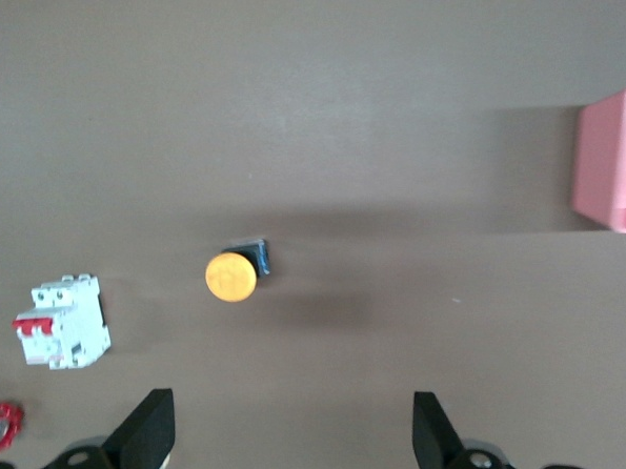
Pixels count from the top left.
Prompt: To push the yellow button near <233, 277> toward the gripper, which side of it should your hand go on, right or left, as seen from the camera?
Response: Left.

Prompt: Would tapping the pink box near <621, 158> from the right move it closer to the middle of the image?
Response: Yes.

